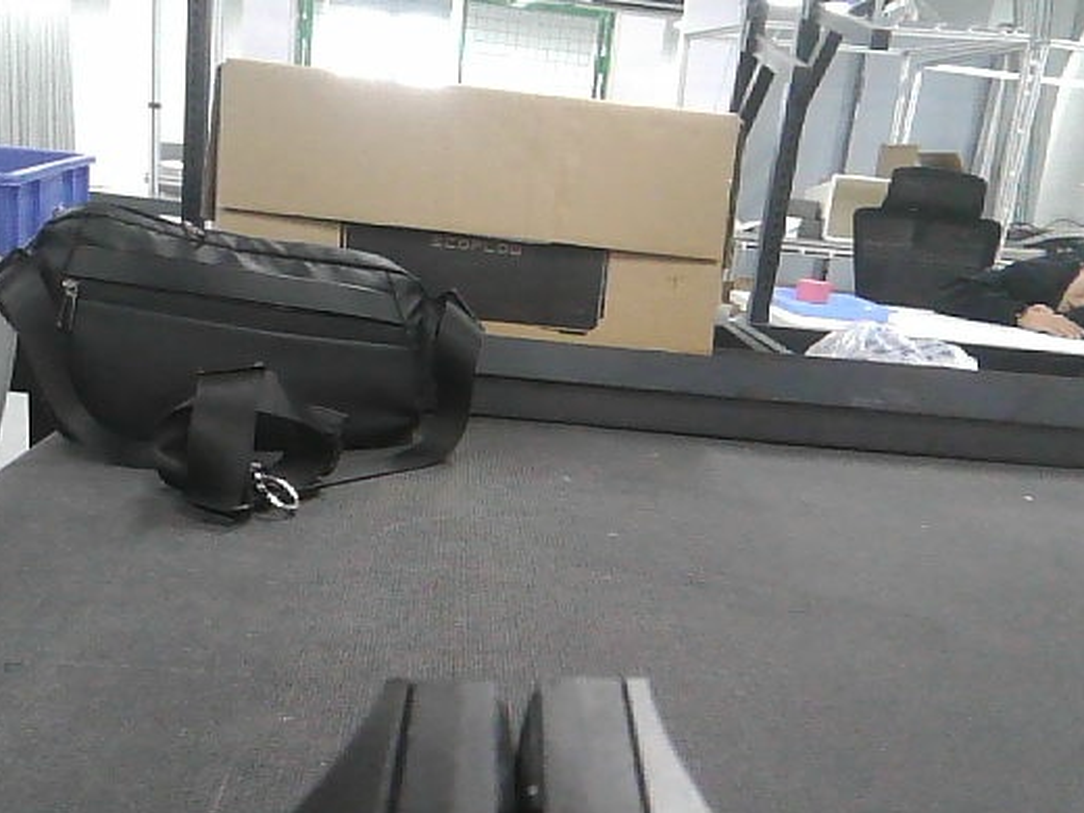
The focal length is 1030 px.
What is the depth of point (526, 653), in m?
0.505
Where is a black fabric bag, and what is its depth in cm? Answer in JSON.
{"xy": [213, 359], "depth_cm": 72.7}
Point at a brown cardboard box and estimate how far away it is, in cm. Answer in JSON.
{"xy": [578, 213], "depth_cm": 94.2}
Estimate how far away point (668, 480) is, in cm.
81.0
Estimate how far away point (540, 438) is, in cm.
87.8
